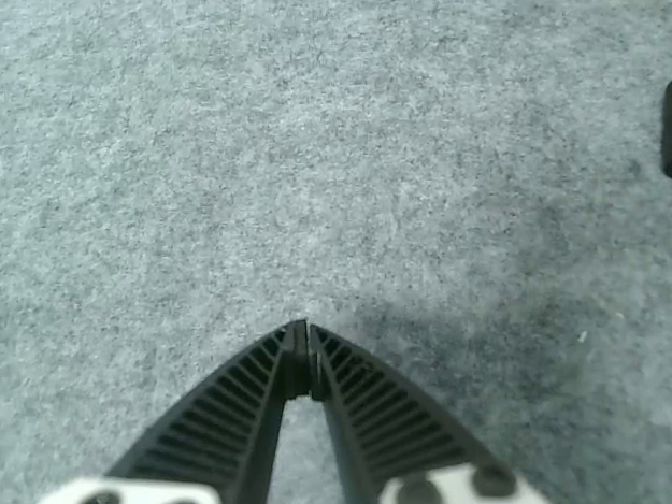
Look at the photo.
Query: Who's farther from the camera here, point (212, 408) or point (302, 451)?
Result: Point (302, 451)
Query: Who's farther from the camera here, point (560, 23) or point (216, 397)?
Result: Point (560, 23)
Query: Who's farther from the camera here, point (630, 222) or point (243, 436)?
Result: Point (630, 222)
Query: How far does the camera sit from point (502, 471) in inches?
Result: 3.1 inches
Query: Using depth, how far is point (502, 471) from point (302, 451) in inches?
Result: 4.2 inches
